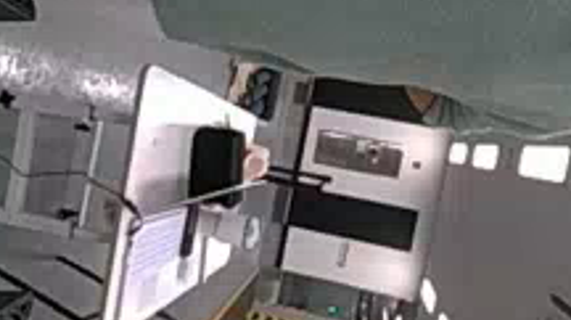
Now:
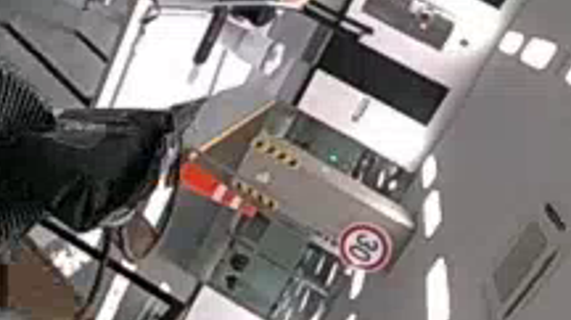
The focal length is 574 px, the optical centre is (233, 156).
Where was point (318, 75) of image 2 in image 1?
[292, 232]
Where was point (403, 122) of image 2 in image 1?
[387, 255]
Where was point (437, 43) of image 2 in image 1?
[393, 172]
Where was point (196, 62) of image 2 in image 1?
[182, 255]
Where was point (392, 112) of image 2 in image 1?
[373, 247]
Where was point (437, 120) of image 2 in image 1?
[418, 243]
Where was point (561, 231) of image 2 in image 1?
out of view
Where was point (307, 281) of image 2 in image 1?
out of view
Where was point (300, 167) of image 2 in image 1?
out of view
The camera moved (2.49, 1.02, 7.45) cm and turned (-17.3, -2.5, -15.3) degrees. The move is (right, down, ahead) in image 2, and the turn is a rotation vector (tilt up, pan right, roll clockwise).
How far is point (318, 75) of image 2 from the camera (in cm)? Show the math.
Match in image 1: (292, 232)
Lens distortion: small
Without the rotation = (292, 232) rotated by (17.3, 2.5, 15.3) degrees = (318, 76)
Shift in y = 76 - 75 = 1 px, too small to triangulate
Depth by eye ≈ 967.5 cm
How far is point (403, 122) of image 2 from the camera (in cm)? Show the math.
Match in image 1: (387, 255)
Lens distortion: small
Without the rotation = (387, 255) rotated by (17.3, 2.5, 15.3) degrees = (403, 123)
Shift in y = 123 - 122 = 1 px, too small to triangulate
Depth by eye ≈ 946.0 cm
